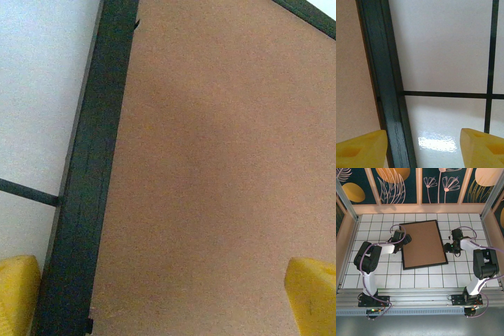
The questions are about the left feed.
**Compute the lateral displacement of the board at (x=230, y=161) from the center of the fingertips. Give it in centimetres.**
right: 3.8cm

**I need the approach-axis distance from the fingertips to the board at (x=230, y=161). Give it in centimetres.**
7.1cm

